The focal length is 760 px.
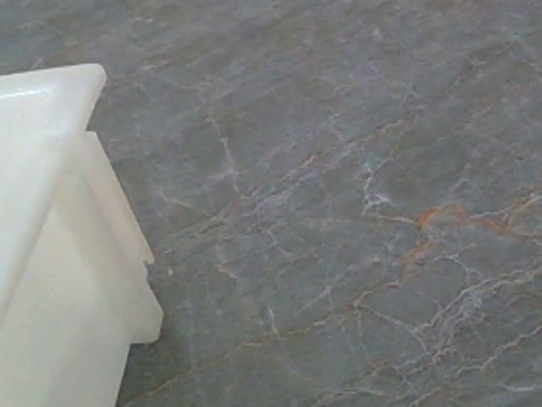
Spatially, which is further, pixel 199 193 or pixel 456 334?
pixel 199 193

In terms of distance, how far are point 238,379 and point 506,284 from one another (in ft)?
0.270

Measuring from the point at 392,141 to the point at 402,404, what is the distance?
108 mm

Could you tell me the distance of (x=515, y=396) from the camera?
0.197 meters

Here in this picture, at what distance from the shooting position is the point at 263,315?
23.8cm

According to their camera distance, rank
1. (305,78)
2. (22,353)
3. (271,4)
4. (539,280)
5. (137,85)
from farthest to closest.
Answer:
1. (271,4)
2. (137,85)
3. (305,78)
4. (539,280)
5. (22,353)

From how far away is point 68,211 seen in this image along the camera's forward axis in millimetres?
193

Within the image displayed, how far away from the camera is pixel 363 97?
305 millimetres

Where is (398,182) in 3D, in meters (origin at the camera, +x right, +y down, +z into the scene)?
(0.045, -0.008, 0.265)

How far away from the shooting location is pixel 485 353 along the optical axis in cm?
20.8

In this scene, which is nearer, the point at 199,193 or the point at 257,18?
the point at 199,193

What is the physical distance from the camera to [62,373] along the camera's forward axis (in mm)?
196

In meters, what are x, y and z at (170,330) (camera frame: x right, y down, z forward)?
(-0.030, 0.038, 0.243)

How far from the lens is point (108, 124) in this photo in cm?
33.3

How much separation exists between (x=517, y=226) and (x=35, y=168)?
0.144 m

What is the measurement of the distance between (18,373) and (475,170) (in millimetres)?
158

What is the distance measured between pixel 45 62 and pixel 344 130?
0.175 metres

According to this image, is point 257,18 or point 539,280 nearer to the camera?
point 539,280

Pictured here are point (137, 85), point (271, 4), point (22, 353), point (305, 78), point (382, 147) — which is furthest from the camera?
point (271, 4)

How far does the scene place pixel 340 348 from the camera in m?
0.222

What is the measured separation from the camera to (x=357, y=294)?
0.769 feet

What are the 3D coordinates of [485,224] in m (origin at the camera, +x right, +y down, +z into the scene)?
(0.069, 0.007, 0.241)
